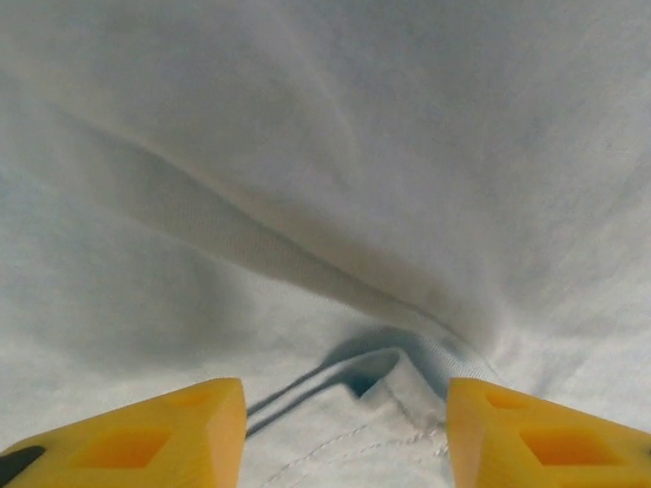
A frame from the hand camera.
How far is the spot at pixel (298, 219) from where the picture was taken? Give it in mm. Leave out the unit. 103
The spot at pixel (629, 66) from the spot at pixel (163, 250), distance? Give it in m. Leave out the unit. 0.108
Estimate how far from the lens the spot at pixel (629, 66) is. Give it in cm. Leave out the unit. 9.3
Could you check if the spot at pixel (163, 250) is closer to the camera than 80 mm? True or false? false
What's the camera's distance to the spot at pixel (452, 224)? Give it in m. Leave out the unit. 0.105
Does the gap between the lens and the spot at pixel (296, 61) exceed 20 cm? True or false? false
